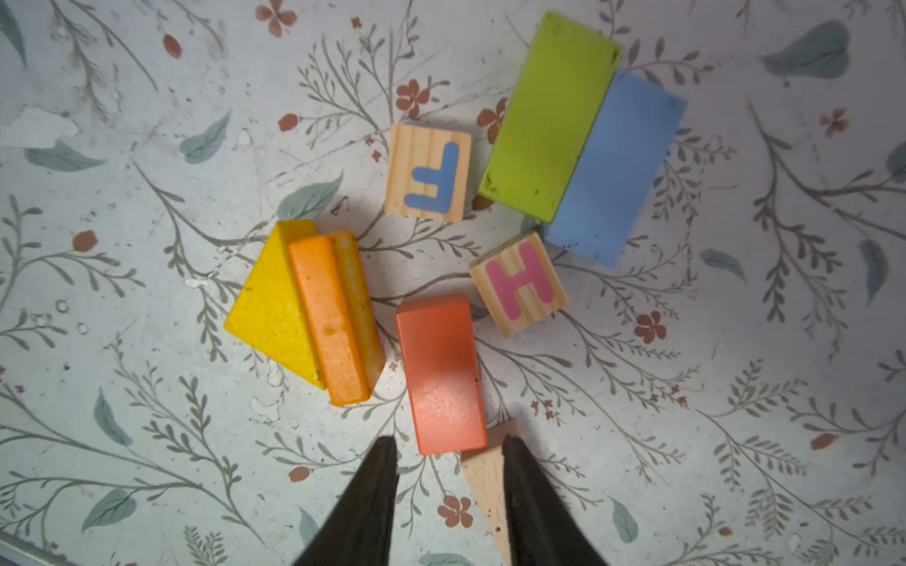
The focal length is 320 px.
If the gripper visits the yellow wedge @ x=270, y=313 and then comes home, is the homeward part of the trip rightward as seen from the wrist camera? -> Yes
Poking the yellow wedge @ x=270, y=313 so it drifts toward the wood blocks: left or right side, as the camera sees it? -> Left
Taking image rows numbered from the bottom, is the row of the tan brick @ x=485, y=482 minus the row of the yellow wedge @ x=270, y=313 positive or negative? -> Negative
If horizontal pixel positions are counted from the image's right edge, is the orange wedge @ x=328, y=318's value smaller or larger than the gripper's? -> Larger
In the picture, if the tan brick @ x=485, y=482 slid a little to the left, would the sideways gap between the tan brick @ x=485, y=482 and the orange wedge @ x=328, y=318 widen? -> No
